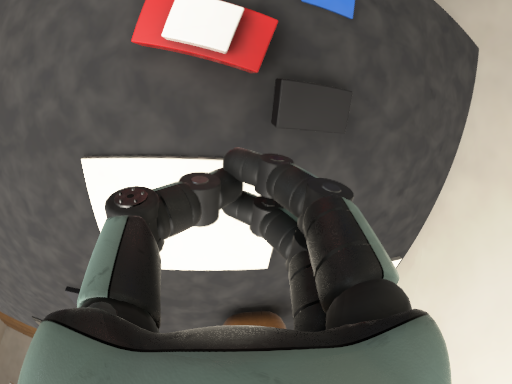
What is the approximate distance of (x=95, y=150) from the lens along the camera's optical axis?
219 millimetres

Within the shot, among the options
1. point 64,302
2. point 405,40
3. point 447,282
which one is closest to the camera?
point 405,40

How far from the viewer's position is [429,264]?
18.71 inches

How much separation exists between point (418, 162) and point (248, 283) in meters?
0.402

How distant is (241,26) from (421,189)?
441mm

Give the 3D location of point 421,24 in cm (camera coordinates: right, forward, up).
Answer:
(25.9, 19.3, 26.2)

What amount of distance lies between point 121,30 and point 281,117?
0.690ft

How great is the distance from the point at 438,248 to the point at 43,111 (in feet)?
2.936

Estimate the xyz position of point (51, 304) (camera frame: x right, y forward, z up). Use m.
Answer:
(-0.592, 0.362, -0.325)

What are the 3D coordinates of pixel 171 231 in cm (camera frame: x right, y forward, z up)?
(-4.2, 10.1, -2.0)

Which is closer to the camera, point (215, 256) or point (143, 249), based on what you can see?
point (143, 249)

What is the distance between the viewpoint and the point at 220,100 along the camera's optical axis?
22.5cm

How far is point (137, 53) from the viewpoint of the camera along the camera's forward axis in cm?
17.7

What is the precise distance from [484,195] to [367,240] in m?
0.584

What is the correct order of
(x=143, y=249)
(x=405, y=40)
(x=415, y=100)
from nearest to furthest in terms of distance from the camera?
1. (x=143, y=249)
2. (x=405, y=40)
3. (x=415, y=100)

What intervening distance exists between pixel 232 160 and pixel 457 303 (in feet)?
2.232

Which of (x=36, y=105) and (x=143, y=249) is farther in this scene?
(x=36, y=105)

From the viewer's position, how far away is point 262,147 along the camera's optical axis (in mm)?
262

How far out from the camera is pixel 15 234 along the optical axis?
241mm

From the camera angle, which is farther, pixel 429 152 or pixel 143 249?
pixel 429 152

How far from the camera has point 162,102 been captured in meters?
0.212

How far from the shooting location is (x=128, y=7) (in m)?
0.145

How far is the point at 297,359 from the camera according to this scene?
0.080 ft
